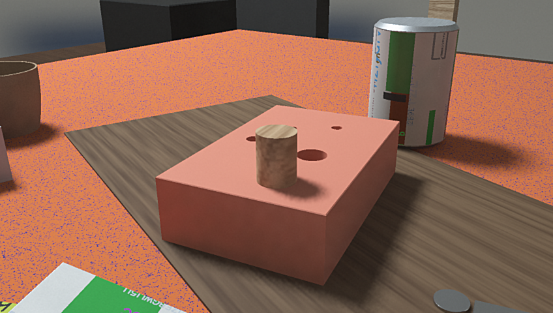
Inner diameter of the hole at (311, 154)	2.1 cm
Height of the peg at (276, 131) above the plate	3.0 cm
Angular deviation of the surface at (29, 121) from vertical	12 deg
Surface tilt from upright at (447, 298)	90 deg
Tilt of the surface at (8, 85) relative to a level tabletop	88 deg
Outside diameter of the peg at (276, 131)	2.4 cm
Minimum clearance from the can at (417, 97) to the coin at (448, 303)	20.5 cm
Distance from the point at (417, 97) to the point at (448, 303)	22.3 cm
